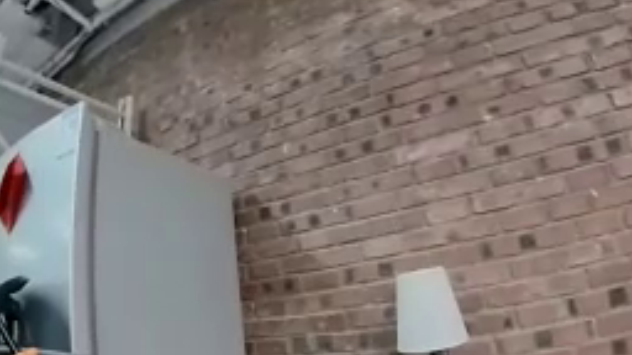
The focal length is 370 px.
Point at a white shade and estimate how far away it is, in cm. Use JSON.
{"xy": [428, 309], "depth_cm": 76.6}
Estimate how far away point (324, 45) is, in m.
1.24
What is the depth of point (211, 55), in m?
1.49
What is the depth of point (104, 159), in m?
0.76
